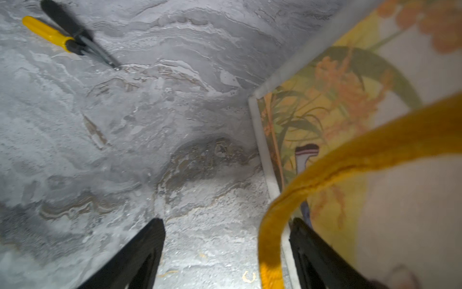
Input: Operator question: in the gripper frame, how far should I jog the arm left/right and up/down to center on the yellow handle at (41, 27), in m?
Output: 0.245 m left and 0.113 m up
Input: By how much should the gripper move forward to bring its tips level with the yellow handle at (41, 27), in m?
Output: 0.186 m
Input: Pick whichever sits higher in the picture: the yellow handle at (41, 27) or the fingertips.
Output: the yellow handle at (41, 27)
